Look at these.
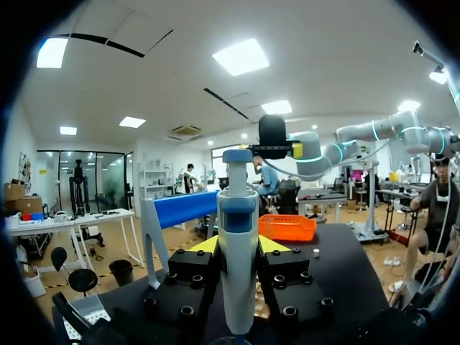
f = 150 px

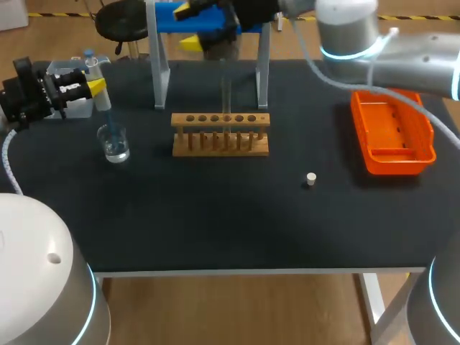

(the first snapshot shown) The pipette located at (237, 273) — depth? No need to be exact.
0.1 meters
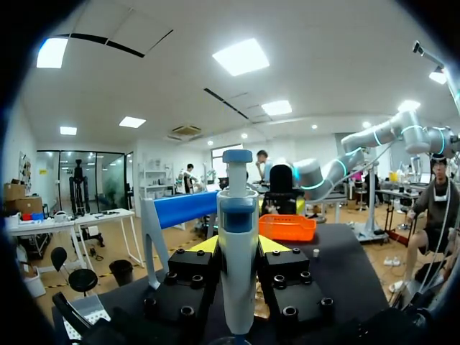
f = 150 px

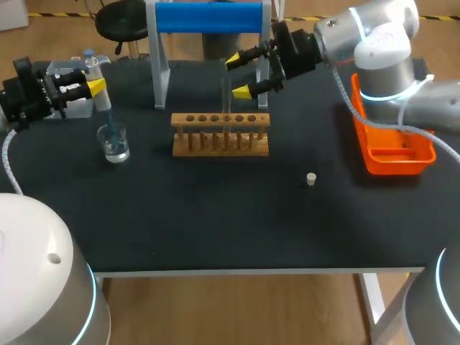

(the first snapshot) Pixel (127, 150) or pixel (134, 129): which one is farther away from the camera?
pixel (127, 150)
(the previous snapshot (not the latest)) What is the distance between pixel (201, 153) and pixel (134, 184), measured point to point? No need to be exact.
3.3 meters
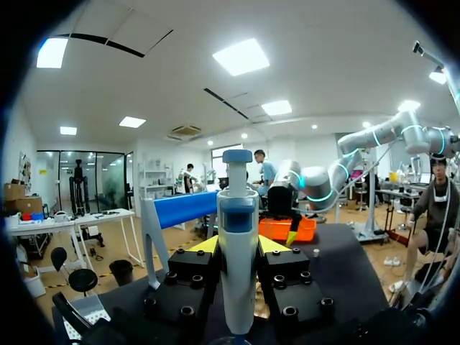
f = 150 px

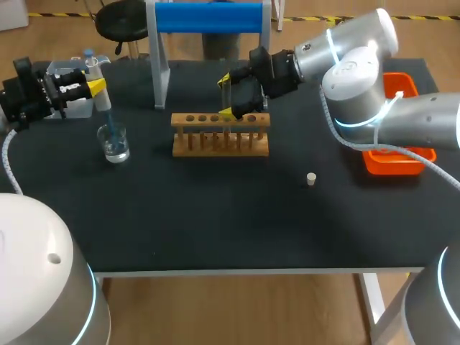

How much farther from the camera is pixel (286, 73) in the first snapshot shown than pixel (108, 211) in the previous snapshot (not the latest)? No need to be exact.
0.5 meters
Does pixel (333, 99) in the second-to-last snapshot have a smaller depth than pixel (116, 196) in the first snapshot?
yes
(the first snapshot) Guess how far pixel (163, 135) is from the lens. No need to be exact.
4.4 meters
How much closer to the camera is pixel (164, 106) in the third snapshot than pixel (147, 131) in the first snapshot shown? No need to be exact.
1.1 meters
